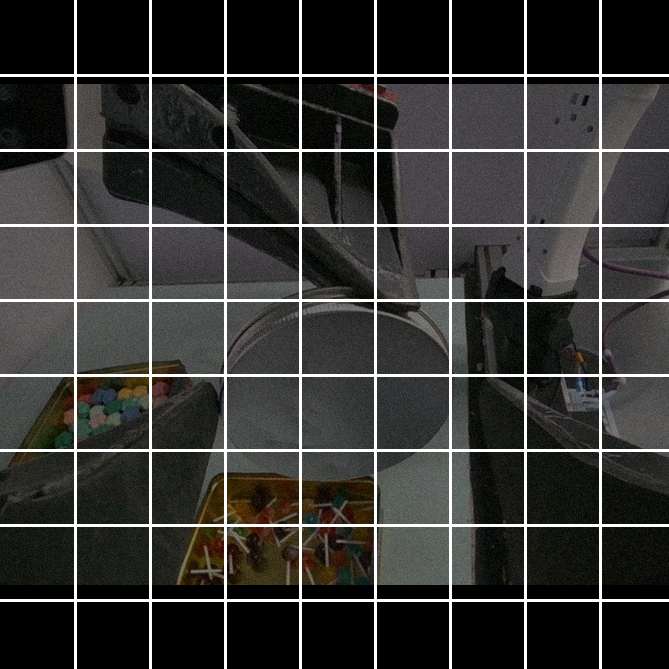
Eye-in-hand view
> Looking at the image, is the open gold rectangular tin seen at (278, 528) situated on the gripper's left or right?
Left
